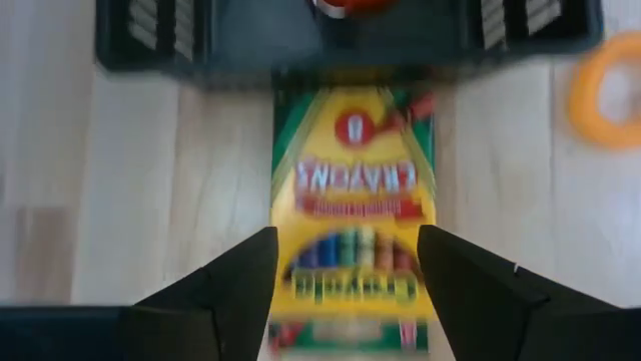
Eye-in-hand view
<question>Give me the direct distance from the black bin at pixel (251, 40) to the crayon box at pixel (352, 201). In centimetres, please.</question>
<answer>9.2</answer>
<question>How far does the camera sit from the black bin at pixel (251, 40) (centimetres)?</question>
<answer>15.6</answer>
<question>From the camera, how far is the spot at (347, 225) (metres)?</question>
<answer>0.138</answer>
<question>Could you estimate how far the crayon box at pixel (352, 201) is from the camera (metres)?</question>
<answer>0.138</answer>
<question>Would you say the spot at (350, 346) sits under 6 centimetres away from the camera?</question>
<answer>no</answer>
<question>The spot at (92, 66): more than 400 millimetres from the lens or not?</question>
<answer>no</answer>
